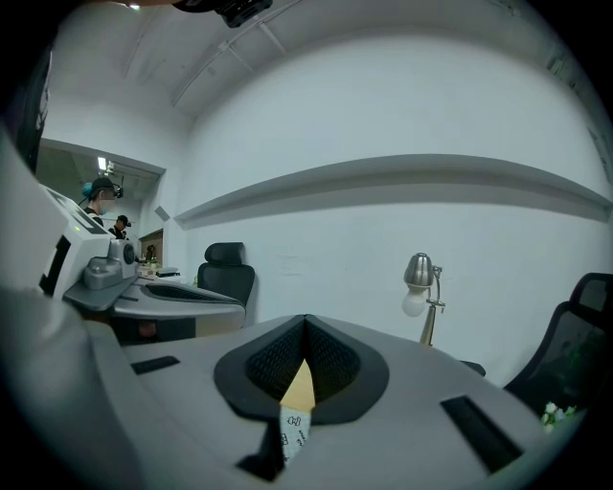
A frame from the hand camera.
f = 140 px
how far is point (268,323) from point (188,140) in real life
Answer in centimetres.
278.9 centimetres
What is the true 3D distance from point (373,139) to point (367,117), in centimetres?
14.9 centimetres
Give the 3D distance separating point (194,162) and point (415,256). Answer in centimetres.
205.2 centimetres
